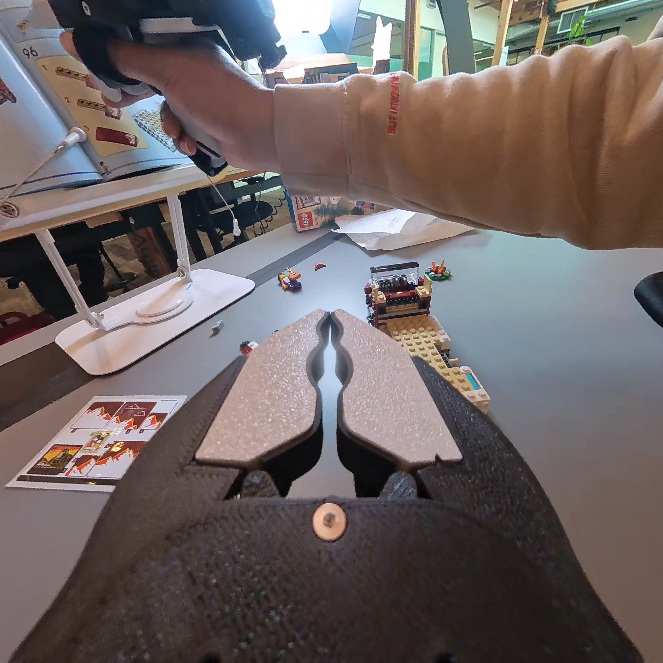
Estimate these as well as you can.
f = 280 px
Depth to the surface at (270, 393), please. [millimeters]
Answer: It's about 81 millimeters away.
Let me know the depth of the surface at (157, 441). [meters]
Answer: The surface at (157, 441) sits about 0.068 meters away.
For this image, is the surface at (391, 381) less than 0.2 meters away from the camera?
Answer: yes
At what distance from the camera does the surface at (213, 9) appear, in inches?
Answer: About 6.9 inches.
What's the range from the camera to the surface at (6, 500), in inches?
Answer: Approximately 7.6 inches.
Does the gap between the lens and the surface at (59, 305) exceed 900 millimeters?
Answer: yes
